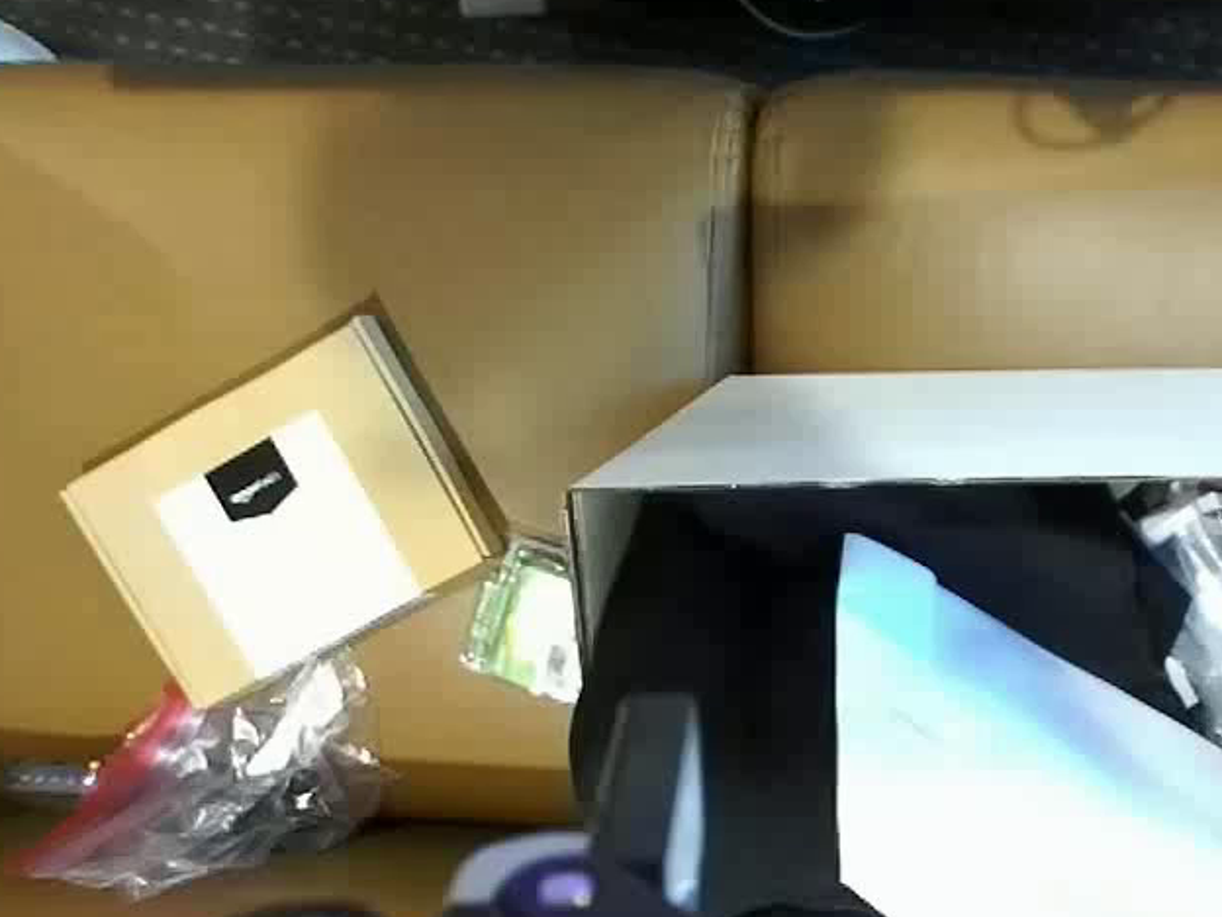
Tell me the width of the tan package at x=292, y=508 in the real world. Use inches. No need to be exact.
7 in
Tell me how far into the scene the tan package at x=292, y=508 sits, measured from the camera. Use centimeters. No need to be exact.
89 cm
